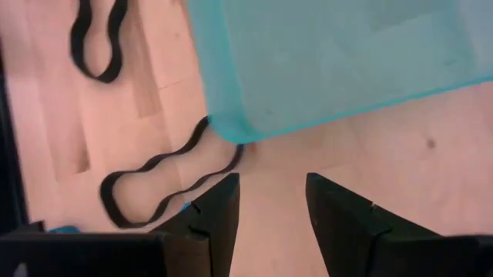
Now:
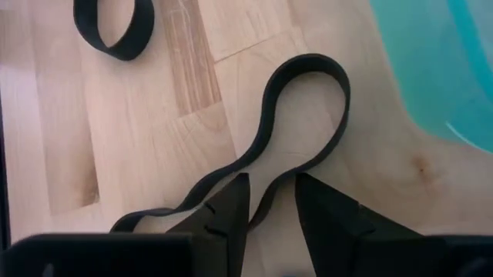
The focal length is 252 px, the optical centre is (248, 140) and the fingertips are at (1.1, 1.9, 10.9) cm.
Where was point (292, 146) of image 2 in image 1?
[207, 153]
